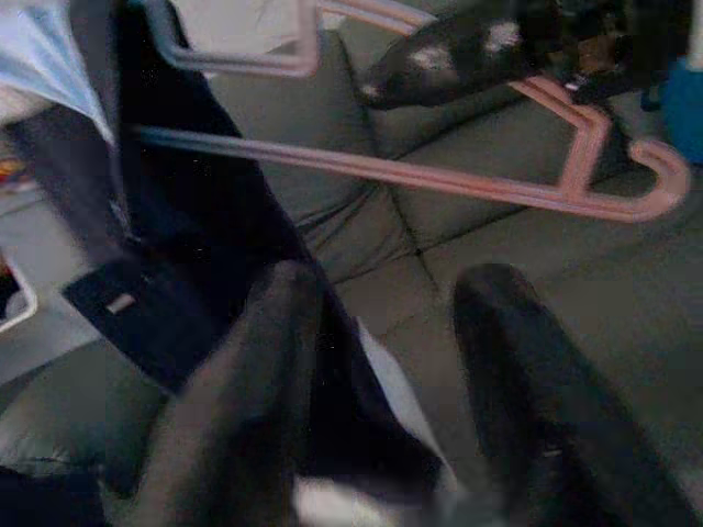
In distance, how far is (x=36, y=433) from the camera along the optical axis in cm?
63.6

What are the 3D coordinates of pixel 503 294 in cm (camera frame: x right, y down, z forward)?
(2.8, 0.6, 8.2)

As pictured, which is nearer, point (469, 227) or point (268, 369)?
point (268, 369)

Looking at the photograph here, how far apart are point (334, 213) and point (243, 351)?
2.955ft

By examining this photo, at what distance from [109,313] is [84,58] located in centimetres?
11.6

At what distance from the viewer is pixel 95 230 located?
0.221m

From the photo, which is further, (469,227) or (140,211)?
(469,227)

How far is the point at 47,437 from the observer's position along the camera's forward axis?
2.064 ft

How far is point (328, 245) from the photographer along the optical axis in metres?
0.951

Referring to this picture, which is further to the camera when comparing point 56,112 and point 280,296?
point 56,112

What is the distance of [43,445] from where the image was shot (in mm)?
623

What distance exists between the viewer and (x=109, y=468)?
2.079ft

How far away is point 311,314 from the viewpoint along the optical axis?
8.1 cm

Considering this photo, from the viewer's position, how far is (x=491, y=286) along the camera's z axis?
0.087m

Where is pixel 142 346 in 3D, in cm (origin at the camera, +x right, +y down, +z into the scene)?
(-10.1, 4.0, 21.2)

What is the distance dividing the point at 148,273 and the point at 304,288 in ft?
0.532
